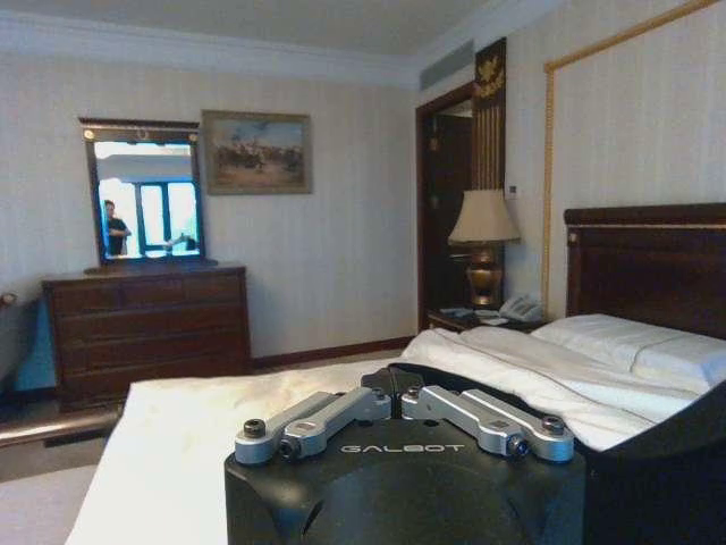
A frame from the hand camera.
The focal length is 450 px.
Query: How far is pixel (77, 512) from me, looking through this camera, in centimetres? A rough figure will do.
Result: 113cm
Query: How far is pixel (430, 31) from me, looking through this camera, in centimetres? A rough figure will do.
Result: 316cm
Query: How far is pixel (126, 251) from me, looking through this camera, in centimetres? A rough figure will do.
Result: 307cm
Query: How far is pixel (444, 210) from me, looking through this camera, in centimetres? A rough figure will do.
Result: 369cm
